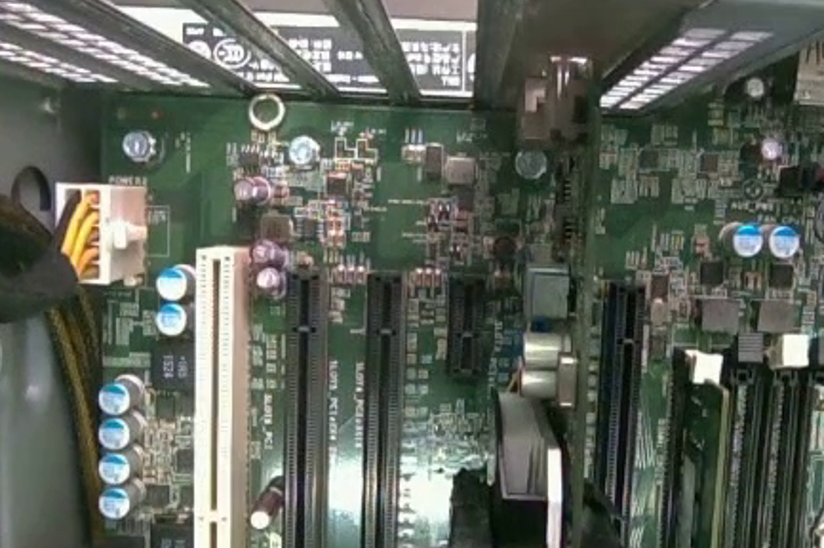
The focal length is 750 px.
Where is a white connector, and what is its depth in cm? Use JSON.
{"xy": [221, 265], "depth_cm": 18.2}
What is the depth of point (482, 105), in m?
0.19
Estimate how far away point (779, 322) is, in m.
0.20
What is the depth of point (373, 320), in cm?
19.5
